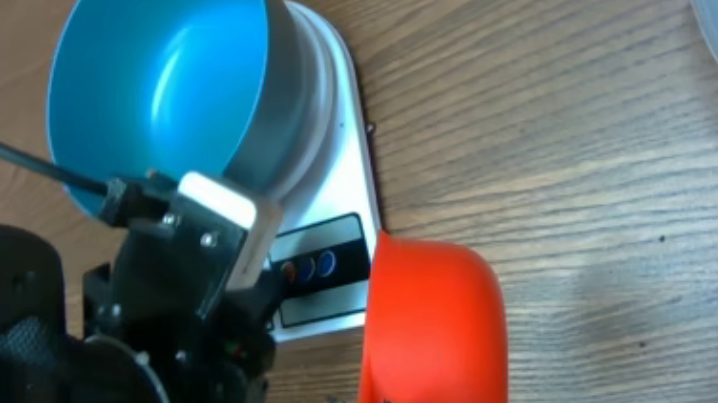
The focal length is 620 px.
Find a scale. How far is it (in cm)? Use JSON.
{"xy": [323, 249], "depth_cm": 36.3}
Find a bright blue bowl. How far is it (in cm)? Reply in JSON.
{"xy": [178, 77], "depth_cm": 40.6}
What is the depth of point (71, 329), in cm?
49.2
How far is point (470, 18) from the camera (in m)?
0.361
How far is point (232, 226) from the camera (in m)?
0.251
